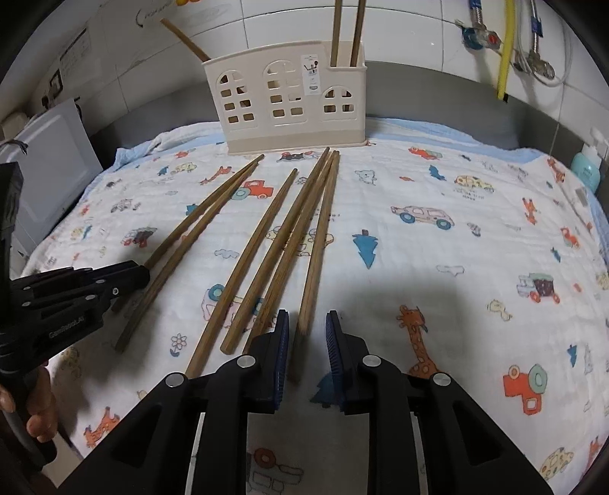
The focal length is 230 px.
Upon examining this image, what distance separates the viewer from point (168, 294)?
5.98 inches

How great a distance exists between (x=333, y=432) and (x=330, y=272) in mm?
96

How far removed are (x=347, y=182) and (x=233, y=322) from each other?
0.162 m

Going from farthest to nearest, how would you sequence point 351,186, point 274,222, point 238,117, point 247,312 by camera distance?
point 238,117
point 351,186
point 274,222
point 247,312

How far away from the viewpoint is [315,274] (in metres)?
0.148

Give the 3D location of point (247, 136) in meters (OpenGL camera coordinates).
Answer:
(-0.074, 0.160, -0.271)

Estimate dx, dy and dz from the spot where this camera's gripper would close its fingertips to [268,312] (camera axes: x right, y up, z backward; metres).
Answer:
(-0.022, 0.005, -0.005)

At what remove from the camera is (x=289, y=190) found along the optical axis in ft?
0.704

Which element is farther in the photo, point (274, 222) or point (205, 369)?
point (274, 222)

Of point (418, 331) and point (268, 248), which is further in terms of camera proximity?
point (268, 248)

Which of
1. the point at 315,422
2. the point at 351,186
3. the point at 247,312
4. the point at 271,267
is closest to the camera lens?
the point at 315,422

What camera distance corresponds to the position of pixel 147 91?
32.1 centimetres

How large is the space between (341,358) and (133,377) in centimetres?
13.7

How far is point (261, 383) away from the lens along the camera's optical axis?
0.071 m

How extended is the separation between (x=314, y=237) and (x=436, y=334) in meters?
0.106

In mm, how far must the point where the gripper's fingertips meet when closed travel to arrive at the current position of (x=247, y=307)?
37

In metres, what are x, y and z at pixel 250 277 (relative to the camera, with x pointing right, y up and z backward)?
(-0.036, -0.012, -0.155)

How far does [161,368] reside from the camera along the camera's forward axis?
11.6cm

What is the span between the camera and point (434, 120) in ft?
1.005

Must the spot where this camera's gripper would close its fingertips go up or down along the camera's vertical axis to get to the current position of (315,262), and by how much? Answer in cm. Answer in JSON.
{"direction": "up", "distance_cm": 3.5}

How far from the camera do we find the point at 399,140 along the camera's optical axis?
0.929 feet

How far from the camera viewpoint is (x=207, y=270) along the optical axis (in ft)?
0.533

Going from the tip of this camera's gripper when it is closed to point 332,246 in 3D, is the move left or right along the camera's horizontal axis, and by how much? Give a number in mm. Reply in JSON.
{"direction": "right", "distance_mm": 19}

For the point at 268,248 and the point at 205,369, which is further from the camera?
the point at 268,248

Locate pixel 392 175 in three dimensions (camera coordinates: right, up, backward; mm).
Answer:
(91, 86, -219)

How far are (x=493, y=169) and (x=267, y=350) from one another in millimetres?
348

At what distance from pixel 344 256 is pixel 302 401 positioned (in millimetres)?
96
